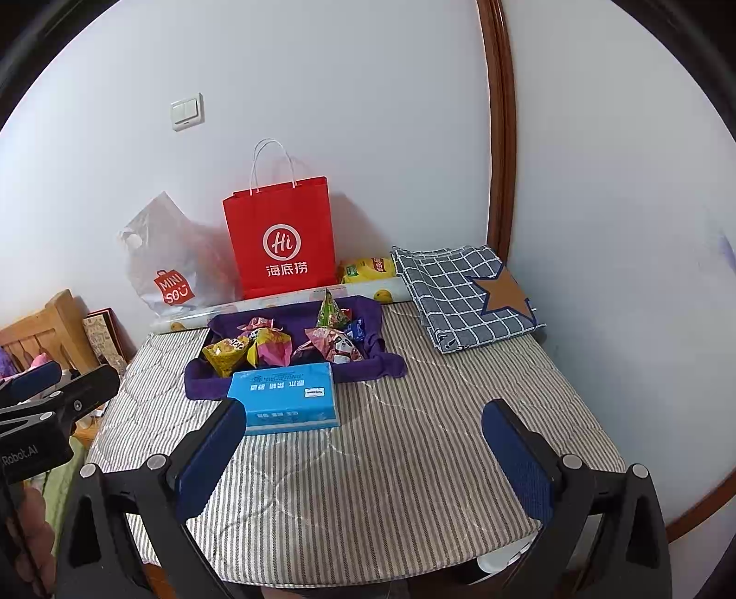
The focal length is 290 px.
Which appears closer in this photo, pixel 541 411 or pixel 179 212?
pixel 541 411

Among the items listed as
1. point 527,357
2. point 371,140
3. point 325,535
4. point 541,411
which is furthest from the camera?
point 371,140

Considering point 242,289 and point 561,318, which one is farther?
point 242,289

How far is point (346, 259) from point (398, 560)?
2.172 feet

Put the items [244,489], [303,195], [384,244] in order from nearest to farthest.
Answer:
1. [244,489]
2. [303,195]
3. [384,244]

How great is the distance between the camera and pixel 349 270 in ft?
2.25

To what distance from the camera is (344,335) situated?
1.555 ft

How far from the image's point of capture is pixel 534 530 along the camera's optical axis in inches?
8.27

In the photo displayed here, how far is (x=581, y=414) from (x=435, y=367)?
27.5 centimetres

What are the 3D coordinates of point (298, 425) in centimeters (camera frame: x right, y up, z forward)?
(-9.5, -17.1, 35.7)

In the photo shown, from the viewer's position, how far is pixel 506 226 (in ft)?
2.36

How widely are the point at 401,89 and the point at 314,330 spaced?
599 millimetres

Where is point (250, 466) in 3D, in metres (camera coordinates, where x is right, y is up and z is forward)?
(-0.157, -0.220, 0.311)

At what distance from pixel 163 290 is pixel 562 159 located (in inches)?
37.61

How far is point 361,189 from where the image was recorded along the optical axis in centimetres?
67.7

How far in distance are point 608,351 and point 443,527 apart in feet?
1.51

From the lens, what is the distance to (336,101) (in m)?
0.56

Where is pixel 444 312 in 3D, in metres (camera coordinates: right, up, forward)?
(0.148, -0.025, 0.542)

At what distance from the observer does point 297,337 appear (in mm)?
547

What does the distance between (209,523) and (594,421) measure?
22.98 inches

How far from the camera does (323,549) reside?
8.69 inches

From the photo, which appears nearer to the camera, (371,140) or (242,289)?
(371,140)

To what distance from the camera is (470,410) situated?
0.39 meters
